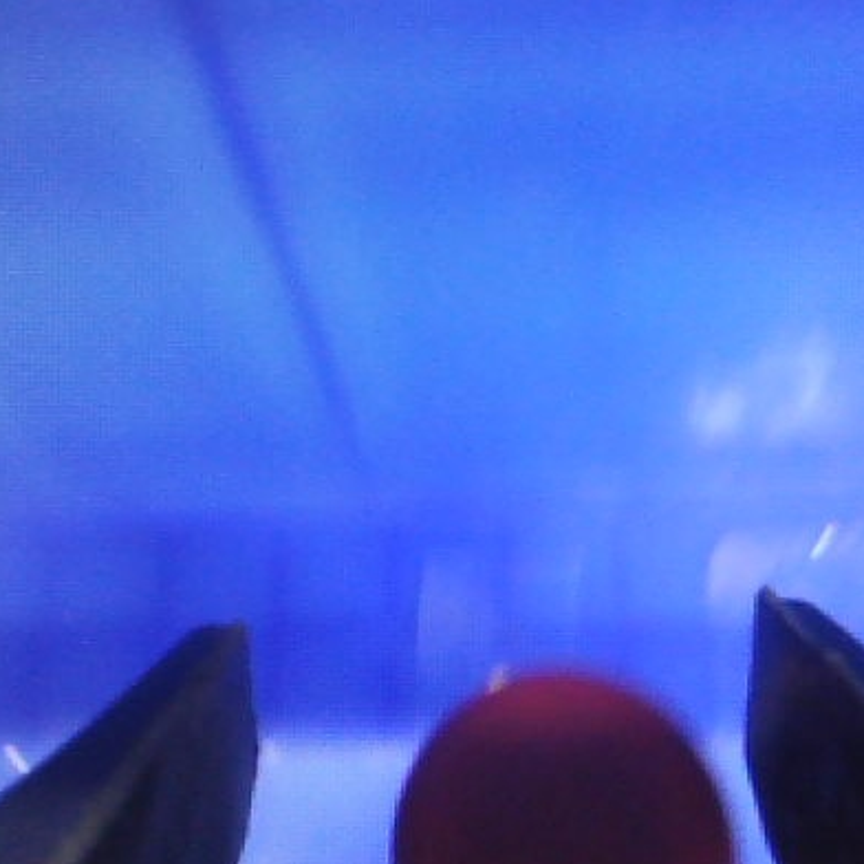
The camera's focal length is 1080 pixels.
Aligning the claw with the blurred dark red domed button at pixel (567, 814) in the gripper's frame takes 7 millimeters right and 17 millimeters down.
